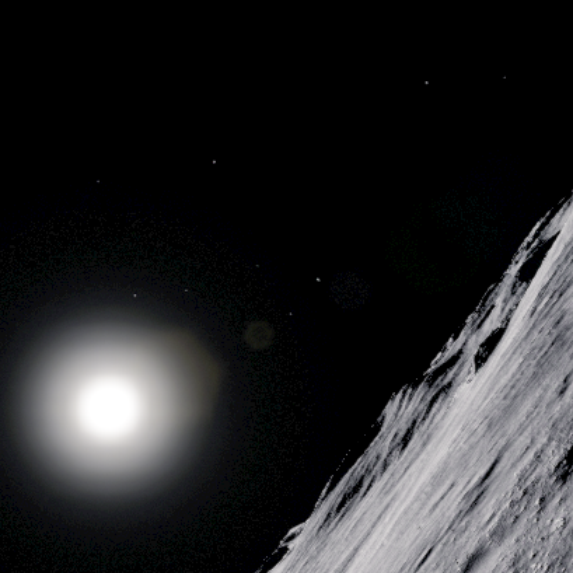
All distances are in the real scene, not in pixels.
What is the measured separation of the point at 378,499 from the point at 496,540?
74730 mm

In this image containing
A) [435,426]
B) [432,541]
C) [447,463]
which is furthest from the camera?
[435,426]

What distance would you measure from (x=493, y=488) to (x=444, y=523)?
1.84 meters

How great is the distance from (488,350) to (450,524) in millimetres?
66416

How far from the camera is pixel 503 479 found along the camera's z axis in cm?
789

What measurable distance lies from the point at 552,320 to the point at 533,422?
459 inches

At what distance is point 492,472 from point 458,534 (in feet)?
5.87

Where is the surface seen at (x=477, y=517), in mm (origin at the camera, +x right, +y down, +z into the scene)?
(3395, 4109, 7551)

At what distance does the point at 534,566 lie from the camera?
4538 millimetres

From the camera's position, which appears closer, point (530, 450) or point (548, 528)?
point (548, 528)

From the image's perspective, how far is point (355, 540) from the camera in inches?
2296

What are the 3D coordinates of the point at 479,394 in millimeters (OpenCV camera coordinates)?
(11496, 6459, 25678)

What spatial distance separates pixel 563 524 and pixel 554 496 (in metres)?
0.86

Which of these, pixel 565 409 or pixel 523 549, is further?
pixel 565 409

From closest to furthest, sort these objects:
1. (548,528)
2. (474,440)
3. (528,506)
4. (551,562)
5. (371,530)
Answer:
(551,562), (548,528), (528,506), (474,440), (371,530)

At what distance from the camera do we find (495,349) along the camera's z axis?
213 feet

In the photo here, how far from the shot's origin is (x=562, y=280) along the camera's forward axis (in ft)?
88.1

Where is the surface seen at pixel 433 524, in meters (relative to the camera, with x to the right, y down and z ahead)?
(3.50, 5.64, 10.09)

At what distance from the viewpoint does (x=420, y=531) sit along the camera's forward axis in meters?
10.8

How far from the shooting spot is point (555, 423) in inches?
304

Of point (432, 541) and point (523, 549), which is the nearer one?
point (523, 549)

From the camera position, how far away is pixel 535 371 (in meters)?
13.4

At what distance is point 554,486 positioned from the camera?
569cm
